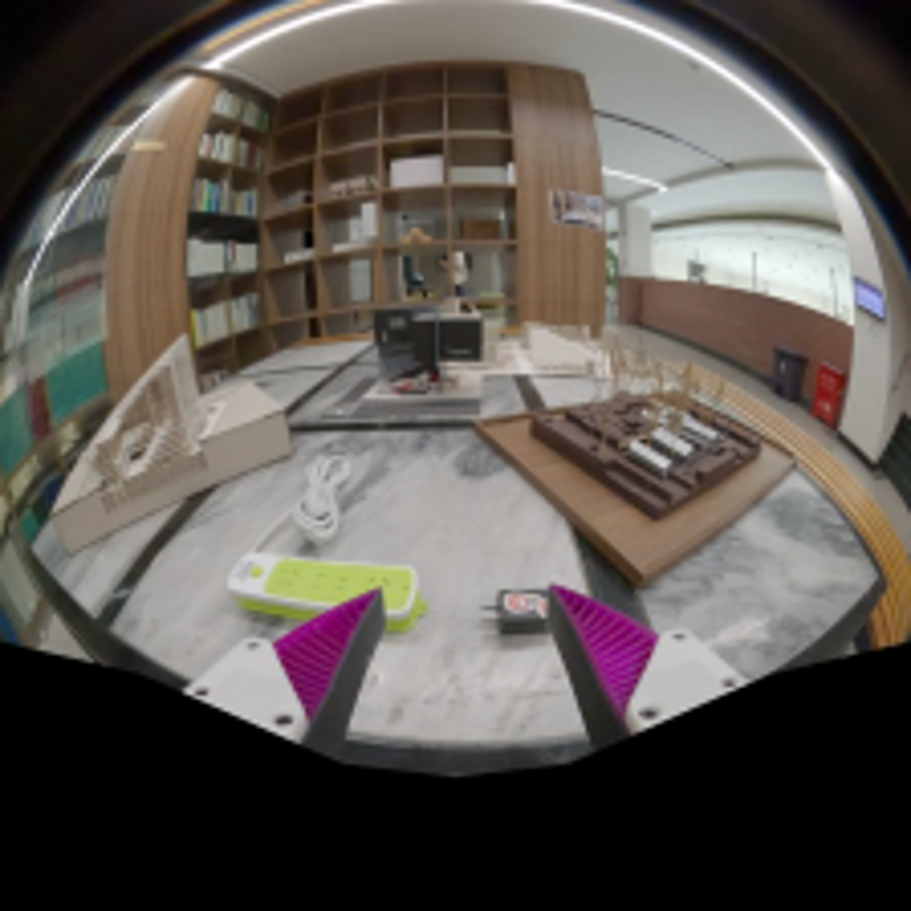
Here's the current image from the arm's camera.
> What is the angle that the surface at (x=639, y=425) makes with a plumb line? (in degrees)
89
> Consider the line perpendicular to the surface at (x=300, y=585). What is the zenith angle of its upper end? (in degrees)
1
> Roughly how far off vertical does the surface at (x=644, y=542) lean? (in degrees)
90
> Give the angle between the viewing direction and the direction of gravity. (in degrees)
62
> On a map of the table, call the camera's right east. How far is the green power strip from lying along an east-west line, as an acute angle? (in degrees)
1
